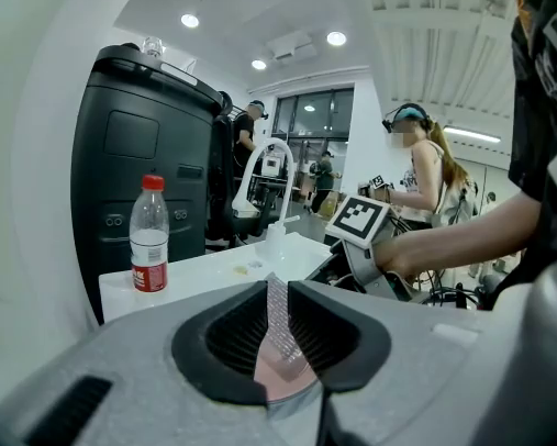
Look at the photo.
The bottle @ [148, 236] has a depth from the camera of 0.2 meters.
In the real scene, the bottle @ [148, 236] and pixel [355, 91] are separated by 5.8 meters, point to point.
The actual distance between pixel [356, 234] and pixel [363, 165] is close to 4.7 meters.
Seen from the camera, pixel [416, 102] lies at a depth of 2.0 meters.
